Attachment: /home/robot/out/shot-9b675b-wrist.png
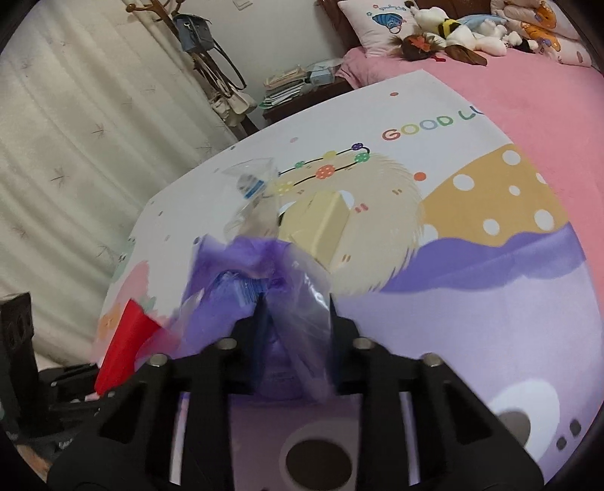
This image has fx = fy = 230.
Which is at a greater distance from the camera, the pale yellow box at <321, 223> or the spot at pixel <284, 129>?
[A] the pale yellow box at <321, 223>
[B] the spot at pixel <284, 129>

B

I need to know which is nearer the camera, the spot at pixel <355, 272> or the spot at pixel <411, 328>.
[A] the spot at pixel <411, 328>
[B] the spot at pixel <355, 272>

A

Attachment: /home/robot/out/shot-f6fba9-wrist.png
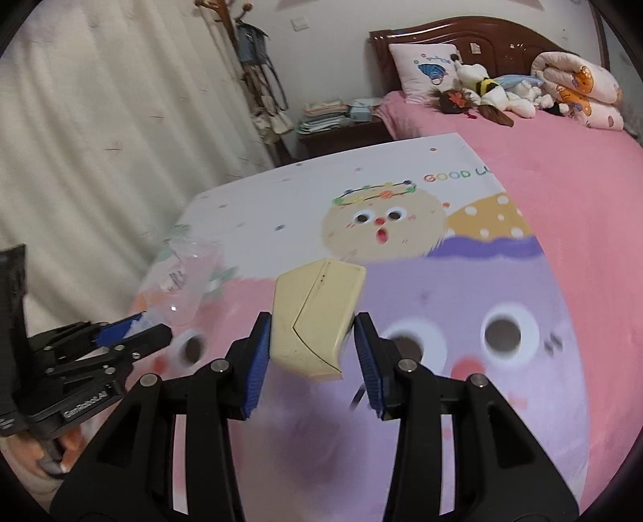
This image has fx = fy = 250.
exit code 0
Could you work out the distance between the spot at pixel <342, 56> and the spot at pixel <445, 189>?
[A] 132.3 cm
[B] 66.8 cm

A

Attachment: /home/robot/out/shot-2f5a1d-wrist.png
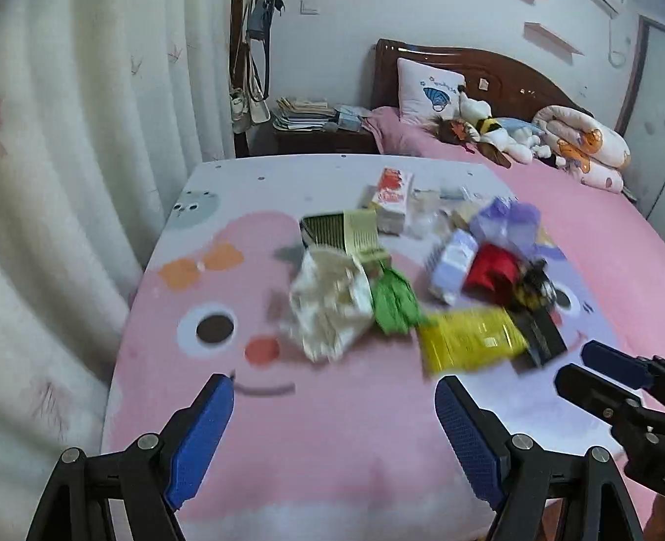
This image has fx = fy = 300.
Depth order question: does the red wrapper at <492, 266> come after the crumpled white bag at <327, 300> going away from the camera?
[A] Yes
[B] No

A

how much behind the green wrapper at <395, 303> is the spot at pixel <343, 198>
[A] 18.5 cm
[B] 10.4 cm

A

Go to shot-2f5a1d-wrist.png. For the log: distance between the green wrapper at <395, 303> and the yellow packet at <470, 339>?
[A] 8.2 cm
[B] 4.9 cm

A

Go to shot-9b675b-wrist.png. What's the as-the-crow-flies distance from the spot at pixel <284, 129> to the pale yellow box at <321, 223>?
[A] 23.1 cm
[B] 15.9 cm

A

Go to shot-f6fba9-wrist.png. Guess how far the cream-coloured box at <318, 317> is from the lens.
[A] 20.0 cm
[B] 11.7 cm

B

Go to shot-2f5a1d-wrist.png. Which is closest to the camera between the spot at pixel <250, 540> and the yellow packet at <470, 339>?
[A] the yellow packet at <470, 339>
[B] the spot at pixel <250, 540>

B

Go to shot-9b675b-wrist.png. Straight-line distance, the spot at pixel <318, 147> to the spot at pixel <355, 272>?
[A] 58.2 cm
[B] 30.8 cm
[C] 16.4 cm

C

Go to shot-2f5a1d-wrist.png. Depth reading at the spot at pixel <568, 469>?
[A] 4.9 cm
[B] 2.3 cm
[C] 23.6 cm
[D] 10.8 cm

A

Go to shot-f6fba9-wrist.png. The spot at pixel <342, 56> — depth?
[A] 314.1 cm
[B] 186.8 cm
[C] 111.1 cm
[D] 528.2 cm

C

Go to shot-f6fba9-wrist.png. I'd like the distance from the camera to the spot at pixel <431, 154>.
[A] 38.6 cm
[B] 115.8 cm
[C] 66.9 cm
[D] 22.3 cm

A

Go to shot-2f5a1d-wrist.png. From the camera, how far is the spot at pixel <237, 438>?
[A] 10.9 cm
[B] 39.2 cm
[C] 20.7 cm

C

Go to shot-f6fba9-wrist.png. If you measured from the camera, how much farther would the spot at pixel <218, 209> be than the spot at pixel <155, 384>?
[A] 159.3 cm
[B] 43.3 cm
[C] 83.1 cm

B

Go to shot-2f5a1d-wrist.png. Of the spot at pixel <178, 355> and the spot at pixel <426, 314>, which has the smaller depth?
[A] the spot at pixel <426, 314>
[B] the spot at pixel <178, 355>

B

